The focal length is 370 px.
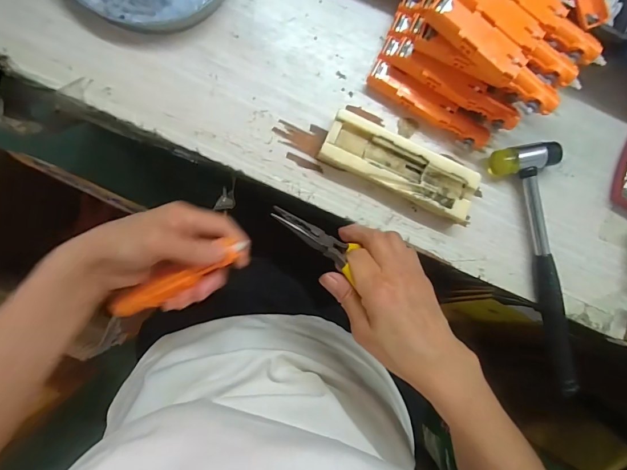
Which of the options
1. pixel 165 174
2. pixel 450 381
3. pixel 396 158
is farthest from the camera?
pixel 165 174

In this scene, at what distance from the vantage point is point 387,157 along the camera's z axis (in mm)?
324

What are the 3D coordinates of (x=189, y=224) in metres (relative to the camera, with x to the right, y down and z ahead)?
(-0.095, -0.008, 0.299)

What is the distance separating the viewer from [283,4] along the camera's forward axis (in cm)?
33.5

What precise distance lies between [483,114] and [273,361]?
0.932 ft

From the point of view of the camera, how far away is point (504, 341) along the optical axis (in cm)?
76.8

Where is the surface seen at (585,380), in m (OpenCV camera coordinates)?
(0.387, 0.206, 0.504)

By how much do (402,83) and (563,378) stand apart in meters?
0.311

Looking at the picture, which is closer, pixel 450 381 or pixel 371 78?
pixel 450 381

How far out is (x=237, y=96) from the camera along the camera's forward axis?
13.06 inches

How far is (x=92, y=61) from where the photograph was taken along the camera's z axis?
12.86 inches

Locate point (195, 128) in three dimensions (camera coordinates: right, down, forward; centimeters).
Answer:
(-10.0, -9.1, 33.0)

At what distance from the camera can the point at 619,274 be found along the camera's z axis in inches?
13.65

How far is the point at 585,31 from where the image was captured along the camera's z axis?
28.4 centimetres

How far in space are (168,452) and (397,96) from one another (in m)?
0.306

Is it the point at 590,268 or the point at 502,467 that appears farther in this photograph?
the point at 590,268

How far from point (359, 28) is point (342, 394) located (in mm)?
336

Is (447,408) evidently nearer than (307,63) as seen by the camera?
Yes

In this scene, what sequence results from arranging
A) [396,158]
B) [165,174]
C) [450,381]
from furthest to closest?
[165,174], [396,158], [450,381]

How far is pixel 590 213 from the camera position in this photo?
1.133 feet

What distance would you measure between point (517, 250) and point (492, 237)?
27 millimetres

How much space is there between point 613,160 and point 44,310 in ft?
1.654

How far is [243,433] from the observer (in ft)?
0.734
